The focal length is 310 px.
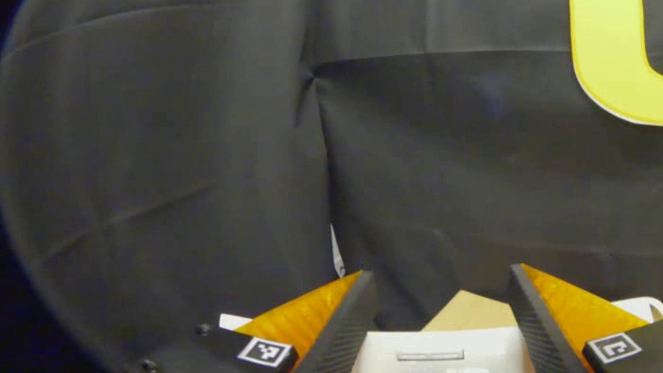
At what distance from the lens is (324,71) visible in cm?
66.0

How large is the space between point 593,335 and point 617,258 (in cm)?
54.0

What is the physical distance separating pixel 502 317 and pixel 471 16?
70.9cm

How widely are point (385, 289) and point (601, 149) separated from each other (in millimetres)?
718

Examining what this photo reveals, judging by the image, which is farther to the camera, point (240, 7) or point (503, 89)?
point (240, 7)

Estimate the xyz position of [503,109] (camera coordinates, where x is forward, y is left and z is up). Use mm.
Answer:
(430, -285, 145)

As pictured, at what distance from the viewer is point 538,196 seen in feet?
1.454

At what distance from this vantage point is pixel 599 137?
32.9cm

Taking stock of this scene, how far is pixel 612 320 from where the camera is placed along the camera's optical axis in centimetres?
6.3

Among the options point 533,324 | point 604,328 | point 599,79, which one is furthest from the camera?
point 599,79

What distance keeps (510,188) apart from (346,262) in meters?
0.578

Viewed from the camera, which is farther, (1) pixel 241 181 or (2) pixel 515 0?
(1) pixel 241 181

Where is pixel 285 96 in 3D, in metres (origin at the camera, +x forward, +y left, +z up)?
(0.644, 0.111, 0.218)

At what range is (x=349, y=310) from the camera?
119 millimetres

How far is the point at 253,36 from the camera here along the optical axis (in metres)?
0.558

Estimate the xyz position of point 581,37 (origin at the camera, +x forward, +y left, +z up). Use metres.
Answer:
(0.283, -0.361, 0.253)

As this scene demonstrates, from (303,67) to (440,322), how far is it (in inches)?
27.90

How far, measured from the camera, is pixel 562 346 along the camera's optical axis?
0.063m

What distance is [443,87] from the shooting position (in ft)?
1.617

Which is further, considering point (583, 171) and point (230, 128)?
point (230, 128)

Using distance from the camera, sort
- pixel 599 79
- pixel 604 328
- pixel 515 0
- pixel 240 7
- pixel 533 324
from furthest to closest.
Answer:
pixel 240 7, pixel 515 0, pixel 599 79, pixel 533 324, pixel 604 328

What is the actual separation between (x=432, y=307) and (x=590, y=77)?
75.0 centimetres

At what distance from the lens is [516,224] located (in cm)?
49.3
